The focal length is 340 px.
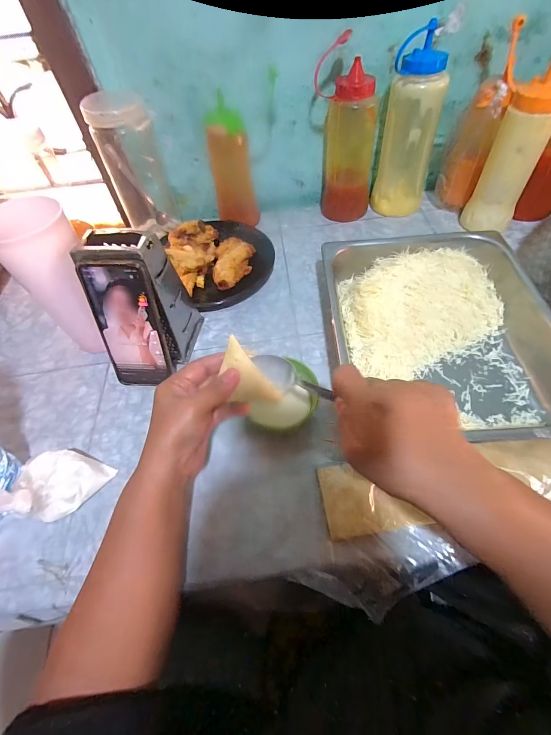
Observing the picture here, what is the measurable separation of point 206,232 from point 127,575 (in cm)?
51.3

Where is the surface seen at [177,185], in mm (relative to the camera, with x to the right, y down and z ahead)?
(-183, -340, 628)

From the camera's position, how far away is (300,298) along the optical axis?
20.84 inches

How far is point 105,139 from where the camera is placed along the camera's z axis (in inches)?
19.92

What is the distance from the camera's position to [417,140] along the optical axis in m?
0.536

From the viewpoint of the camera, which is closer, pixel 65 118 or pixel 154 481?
pixel 154 481

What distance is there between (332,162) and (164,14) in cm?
30.3

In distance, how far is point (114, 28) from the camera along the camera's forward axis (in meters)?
0.452

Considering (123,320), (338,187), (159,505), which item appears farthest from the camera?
(338,187)

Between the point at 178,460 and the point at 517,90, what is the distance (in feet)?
2.090

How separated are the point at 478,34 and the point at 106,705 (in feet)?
2.896

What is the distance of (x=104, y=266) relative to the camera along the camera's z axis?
0.359 m

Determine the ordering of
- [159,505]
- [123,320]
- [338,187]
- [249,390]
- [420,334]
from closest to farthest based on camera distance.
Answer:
[159,505], [249,390], [123,320], [420,334], [338,187]

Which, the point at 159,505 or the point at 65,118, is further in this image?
the point at 65,118

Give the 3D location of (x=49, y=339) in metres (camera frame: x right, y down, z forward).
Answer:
(-0.348, -0.043, 0.518)

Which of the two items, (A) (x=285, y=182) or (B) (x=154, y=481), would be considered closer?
(B) (x=154, y=481)

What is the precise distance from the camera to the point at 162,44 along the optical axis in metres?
0.475

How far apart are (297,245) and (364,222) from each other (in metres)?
0.141

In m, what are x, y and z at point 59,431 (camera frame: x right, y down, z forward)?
(-0.272, 0.081, 0.424)

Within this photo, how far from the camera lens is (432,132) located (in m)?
0.526

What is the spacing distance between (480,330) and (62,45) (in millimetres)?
704

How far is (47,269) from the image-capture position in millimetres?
385

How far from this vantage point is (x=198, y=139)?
57.5 cm
